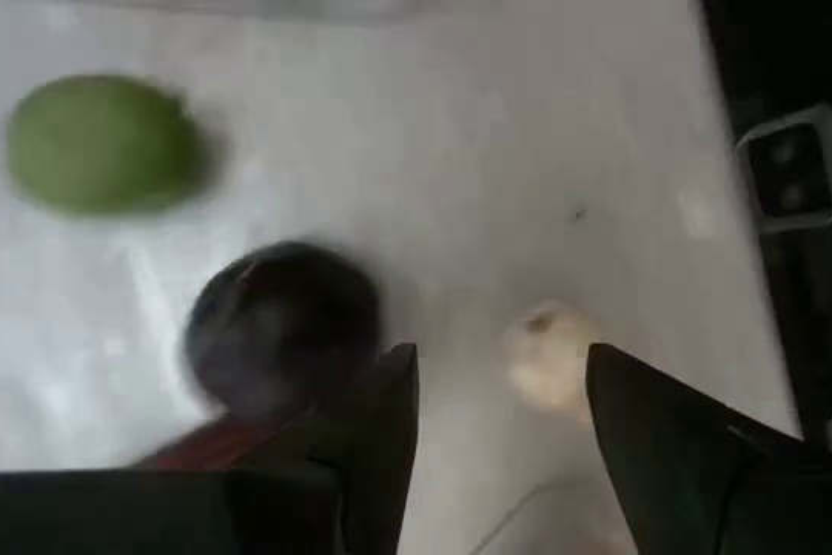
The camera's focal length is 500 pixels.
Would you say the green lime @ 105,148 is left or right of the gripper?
Left, as far as I can tell.
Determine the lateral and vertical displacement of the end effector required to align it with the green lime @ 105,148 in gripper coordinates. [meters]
Move 0.123 m left and 0.042 m up.
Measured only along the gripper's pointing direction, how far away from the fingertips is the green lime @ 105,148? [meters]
0.066 m.
